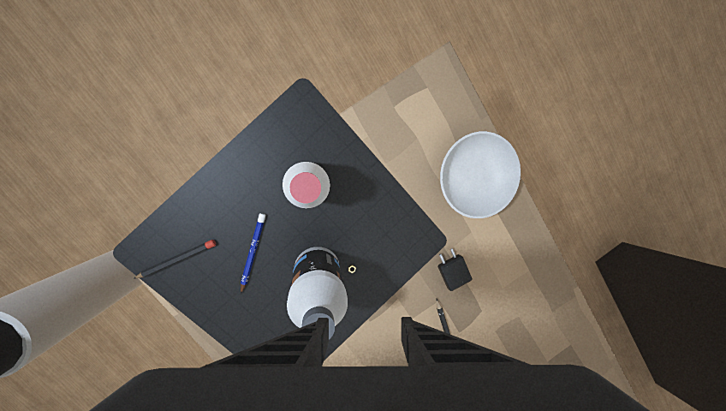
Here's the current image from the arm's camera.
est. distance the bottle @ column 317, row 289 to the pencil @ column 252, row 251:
144 mm
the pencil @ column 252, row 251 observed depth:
397 mm
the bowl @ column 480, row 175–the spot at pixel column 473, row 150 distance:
39 mm
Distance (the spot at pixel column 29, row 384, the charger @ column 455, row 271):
1518 mm
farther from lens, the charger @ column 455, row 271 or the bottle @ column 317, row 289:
the charger
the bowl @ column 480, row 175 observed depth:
440 mm
